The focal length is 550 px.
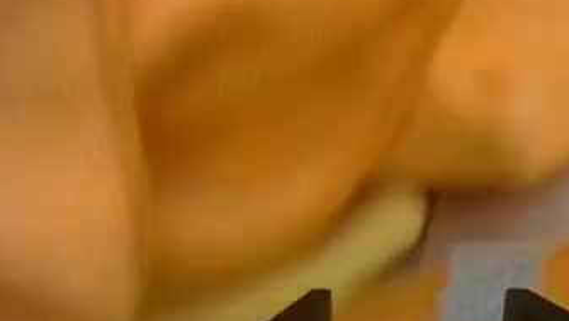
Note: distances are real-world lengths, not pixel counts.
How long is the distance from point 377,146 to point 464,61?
0.04 metres

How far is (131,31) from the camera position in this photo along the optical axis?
10.7cm

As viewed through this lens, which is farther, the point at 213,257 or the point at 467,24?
the point at 467,24

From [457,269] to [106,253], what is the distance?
8.9 cm

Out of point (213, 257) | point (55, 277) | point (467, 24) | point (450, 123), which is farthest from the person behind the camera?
point (467, 24)

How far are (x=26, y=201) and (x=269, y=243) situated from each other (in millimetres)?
47

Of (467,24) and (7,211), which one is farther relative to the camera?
(467,24)

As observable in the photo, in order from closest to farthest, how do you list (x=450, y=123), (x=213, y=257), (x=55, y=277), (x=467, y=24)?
(x=55, y=277) < (x=213, y=257) < (x=450, y=123) < (x=467, y=24)

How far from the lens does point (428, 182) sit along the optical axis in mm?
147

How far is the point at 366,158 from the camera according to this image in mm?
134

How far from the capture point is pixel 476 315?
13.1 cm

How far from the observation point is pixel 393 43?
4.94 inches

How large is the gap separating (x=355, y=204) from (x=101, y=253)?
0.214 ft

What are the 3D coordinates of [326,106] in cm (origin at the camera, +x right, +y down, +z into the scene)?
(1.0, -1.2, 12.5)

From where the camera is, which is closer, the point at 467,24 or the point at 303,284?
the point at 303,284

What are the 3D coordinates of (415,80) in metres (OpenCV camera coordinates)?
(0.032, -0.019, 0.134)

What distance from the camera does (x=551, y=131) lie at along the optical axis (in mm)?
164

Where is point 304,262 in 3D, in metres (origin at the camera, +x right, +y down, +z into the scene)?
(0.005, 0.023, 0.124)

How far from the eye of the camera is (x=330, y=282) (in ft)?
0.40

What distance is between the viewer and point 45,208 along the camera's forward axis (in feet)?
0.31

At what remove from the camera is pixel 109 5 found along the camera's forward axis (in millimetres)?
106
